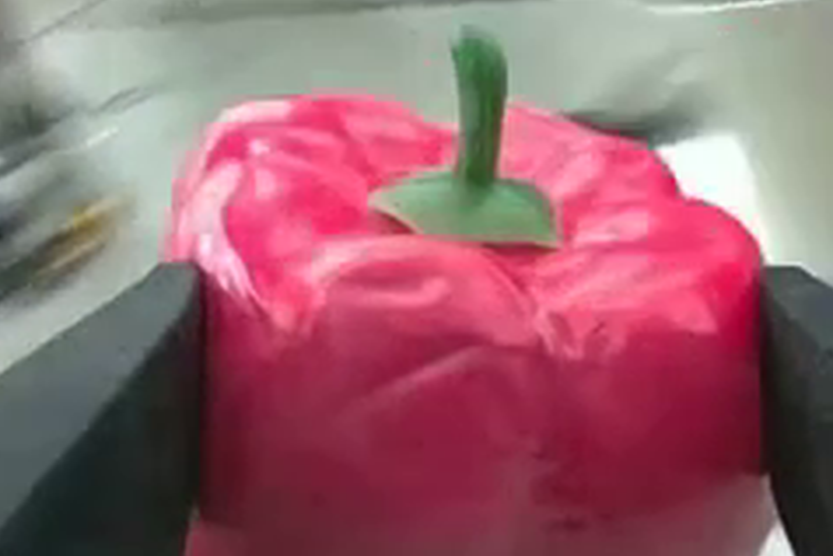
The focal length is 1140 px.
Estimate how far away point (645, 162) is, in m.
0.122
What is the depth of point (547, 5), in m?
3.339
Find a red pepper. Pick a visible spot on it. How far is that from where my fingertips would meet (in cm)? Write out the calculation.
Where the fingertips would meet: pixel (483, 317), depth ≈ 11.0 cm
Red pepper: pixel (474, 358), depth ≈ 9.3 cm
Ahead = object depth - fingertip depth = 9.3 - 11.0 = -1.7 cm
Right of the fingertips ≈ -0.2 cm
Down from the fingertips ≈ 0.1 cm
Straight-line distance = √(ahead² + right² + down²) = √((-1.7)² + (-0.2)² + 0.1²) = 1.7 cm
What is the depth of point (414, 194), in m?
0.110
